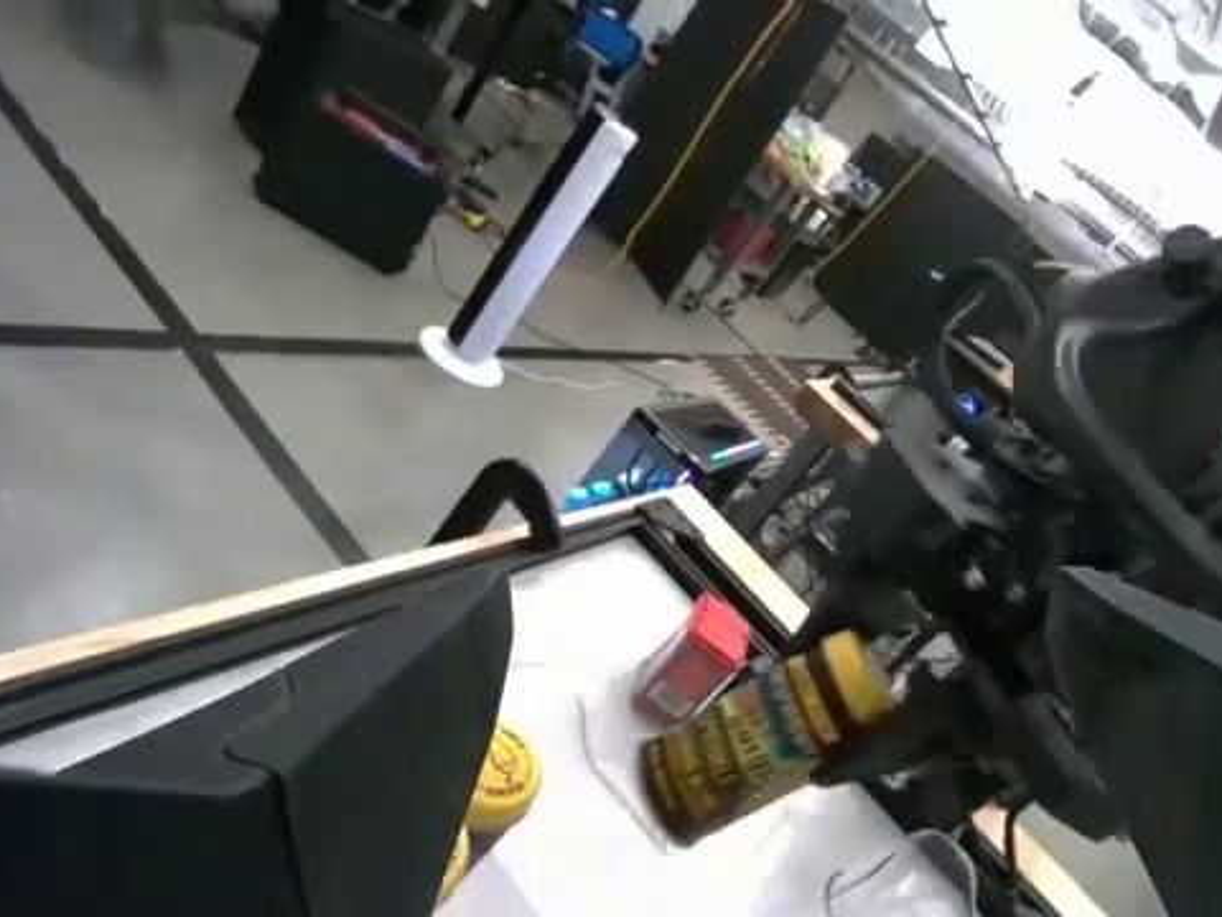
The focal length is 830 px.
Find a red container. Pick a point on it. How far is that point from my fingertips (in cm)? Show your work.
Where the fingertips would meet: pixel (789, 609), depth ≈ 11.0 cm
Red container: pixel (698, 661), depth ≈ 58.3 cm
Forward = object depth - fingertip depth = 58.3 - 11.0 = 47.3 cm
Right of the fingertips ≈ -2.0 cm
Down from the fingertips ≈ 11.9 cm
Straight-line distance = √(forward² + right² + down²) = √(47.3² + (-2.0)² + 11.9²) = 48.8 cm
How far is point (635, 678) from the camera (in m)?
0.630
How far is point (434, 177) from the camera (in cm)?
272.8
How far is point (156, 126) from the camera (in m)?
2.648
